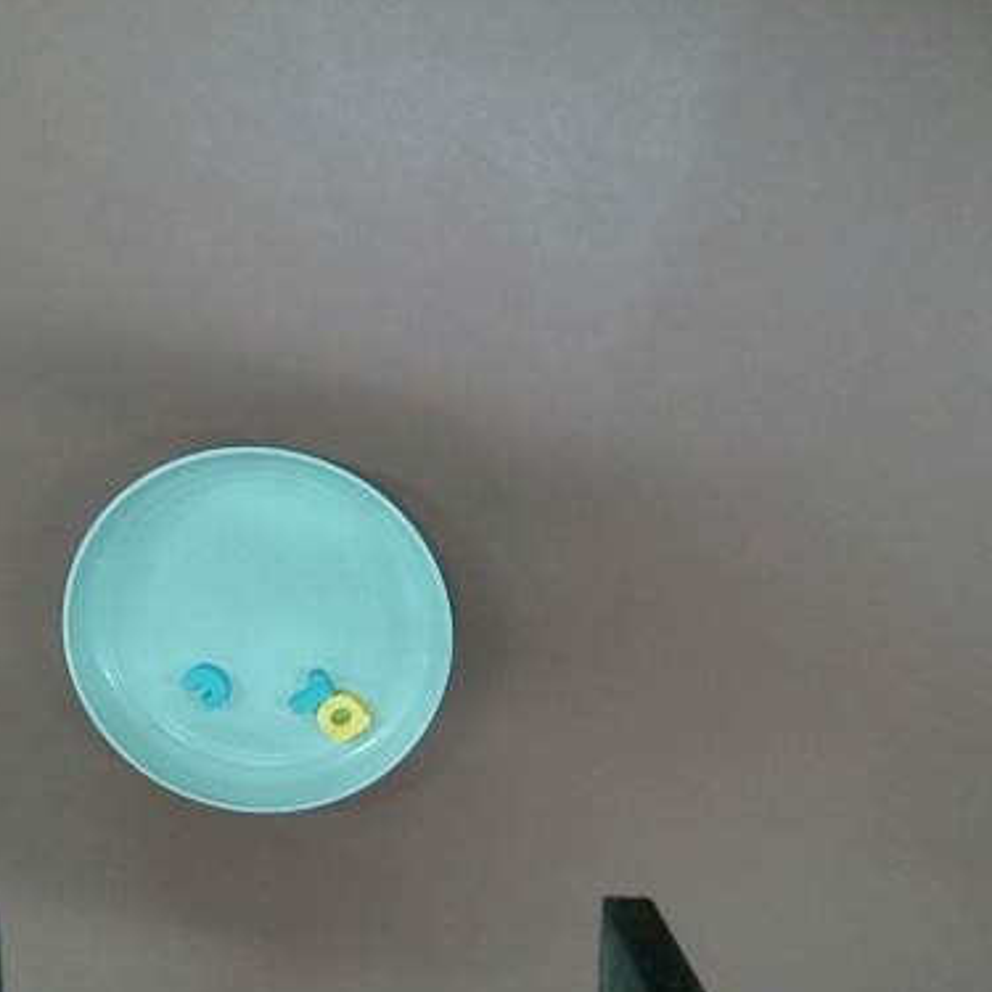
In reality, the round mint-green plate @ (257, 562) is 20 centimeters wide.
